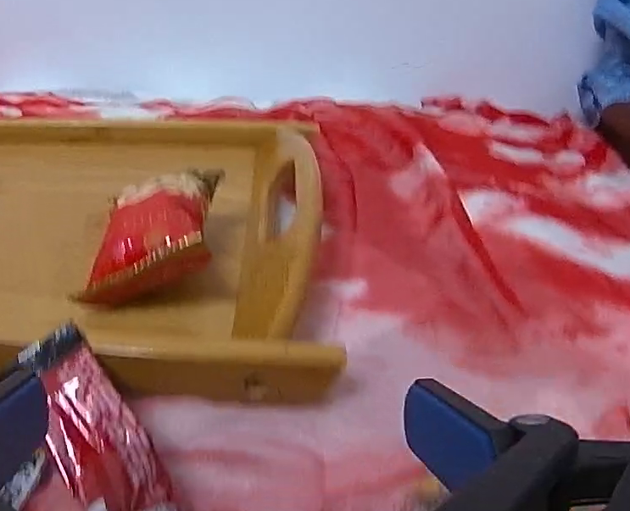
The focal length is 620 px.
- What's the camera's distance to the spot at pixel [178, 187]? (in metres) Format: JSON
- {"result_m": 0.28}
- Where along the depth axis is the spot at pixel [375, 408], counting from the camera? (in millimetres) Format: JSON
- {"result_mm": 237}
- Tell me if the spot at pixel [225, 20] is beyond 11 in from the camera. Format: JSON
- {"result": true}
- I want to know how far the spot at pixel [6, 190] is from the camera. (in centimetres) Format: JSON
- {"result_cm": 36}
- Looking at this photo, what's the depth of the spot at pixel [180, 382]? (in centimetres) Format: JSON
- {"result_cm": 22}
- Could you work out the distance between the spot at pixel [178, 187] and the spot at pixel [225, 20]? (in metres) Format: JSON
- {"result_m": 0.43}
